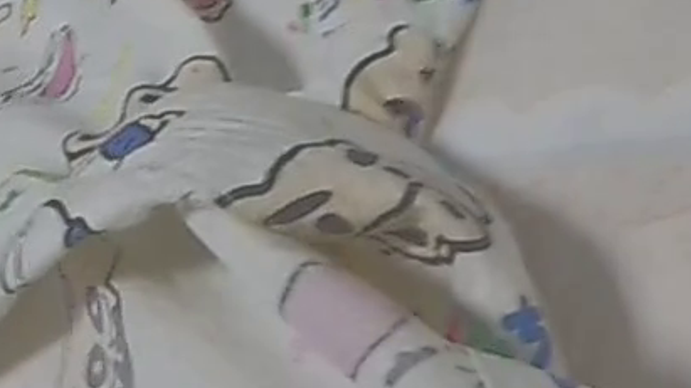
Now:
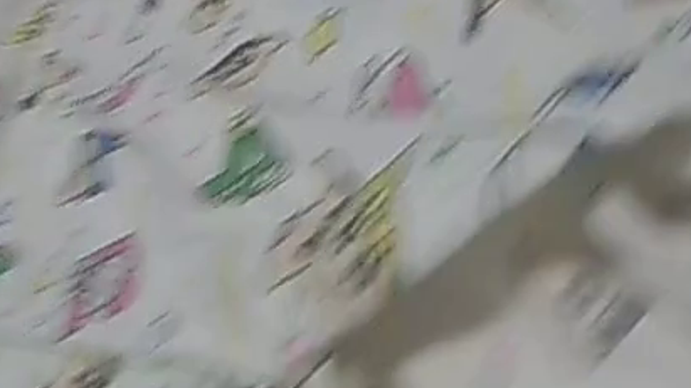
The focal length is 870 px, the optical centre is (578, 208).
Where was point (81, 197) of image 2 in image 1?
out of view
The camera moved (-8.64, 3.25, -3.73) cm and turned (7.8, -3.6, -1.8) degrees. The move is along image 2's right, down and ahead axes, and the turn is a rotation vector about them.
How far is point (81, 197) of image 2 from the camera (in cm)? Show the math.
In image 1: out of view, so can't triangulate
Estimated depth ~ 37.8 cm
